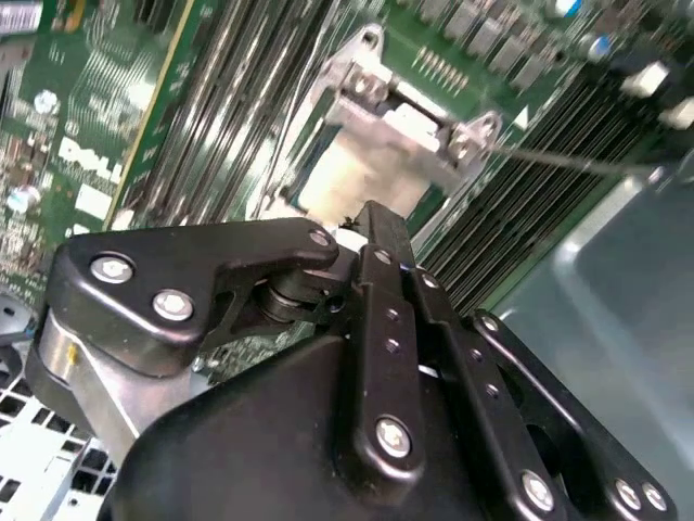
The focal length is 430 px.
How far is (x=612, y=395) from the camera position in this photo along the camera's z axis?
5.62 inches

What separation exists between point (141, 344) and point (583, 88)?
16.9 centimetres

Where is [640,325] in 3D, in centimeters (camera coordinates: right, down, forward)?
(10.2, 2.3, 14.8)

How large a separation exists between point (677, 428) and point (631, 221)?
0.083 m

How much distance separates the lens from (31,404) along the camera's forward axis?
9.44 inches

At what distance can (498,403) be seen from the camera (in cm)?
8.1

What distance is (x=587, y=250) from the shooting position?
7.27 inches

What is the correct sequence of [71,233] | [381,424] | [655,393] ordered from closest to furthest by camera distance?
[381,424]
[655,393]
[71,233]

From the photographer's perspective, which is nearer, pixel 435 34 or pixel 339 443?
pixel 339 443

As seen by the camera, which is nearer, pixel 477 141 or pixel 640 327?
pixel 640 327

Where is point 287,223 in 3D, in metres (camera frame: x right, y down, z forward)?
(-0.015, -0.009, 0.112)

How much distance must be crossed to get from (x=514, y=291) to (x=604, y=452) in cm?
12.3

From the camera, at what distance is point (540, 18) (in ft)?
0.484

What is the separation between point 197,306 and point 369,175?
0.112m

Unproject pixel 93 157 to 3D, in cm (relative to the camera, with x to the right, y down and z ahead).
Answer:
(-10.3, -4.1, 17.4)

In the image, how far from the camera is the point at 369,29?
0.149 metres

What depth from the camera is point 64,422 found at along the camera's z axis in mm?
242

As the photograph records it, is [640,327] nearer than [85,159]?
Yes

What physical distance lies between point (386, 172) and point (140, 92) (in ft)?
0.322

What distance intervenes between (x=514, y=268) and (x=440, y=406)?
5.20 inches

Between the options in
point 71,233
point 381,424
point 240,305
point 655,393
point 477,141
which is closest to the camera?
point 381,424

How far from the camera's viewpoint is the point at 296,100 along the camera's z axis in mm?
161

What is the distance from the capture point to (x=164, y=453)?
0.052m
